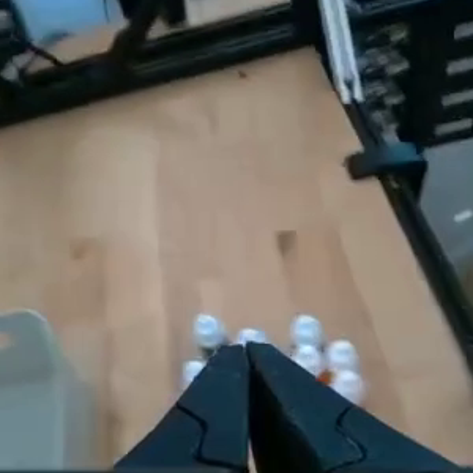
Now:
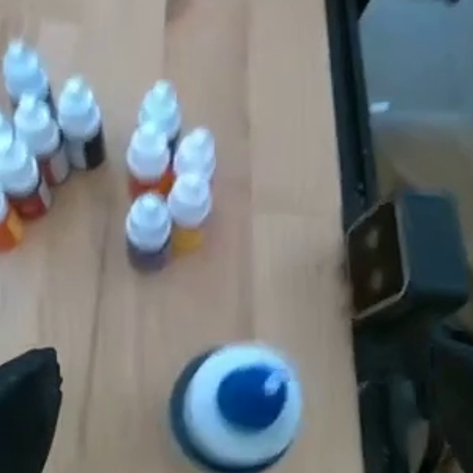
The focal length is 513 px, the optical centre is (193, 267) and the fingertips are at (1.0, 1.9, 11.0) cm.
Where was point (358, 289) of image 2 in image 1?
out of view
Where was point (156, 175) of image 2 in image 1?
[318, 375]
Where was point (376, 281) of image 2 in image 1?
out of view
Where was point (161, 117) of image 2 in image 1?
[311, 338]
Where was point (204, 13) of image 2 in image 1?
[305, 240]
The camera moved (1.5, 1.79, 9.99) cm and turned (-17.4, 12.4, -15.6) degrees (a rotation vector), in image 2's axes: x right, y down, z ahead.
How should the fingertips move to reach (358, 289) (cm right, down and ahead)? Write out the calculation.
Match in image 1: out of view, so can't triangulate
Depth by eye ≈ 21.5 cm
Right of the camera = (x − centre x) × depth / focal length = (358 − 193) × 21.5 / 513 = 6.9 cm
Down from the camera = (y − centre y) × depth / focal length = (289 − 267) × 21.5 / 513 = 0.9 cm
Offset = (right, down, depth) − fingertips = (6.9, 0.9, 21.5) − (1.0, 1.9, 11.0) = (5.9, -1.0, 10.5) cm
Between the fingers? no
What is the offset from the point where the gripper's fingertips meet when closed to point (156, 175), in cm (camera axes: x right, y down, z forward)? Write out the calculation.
Match in image 1: (318, 375)
Lens distortion: small
Without the rotation = (318, 375) rotated by (17.4, -12.4, 15.6) degrees = (192, 232)
Parallax in y = 232 − 175 = 57 px
Pixels from centre = 232 − 267 = -35 px
Depth = (focal length × move down − pixels from centre × move ahead) / parallax = (513 × 1.79 − (-35) × 9.99) / 57 = (918.27 − (-349.65)) / 57 = 1267.92 / 57 = 22.2 cm
Right of the camera = (x − centre x) × depth / focal length = (156 − 193) × 22.2 / 513 = -1.6 cm
Down from the camera = (y − centre y) × depth / focal length = (175 − 267) × 22.2 / 513 = -4.0 cm
Offset = (right, down, depth) − fingertips = (-1.6, -4.0, 22.2) − (1.0, 1.9, 11.0) = (-2.6, -5.9, 11.2) cm
Between the fingers? no
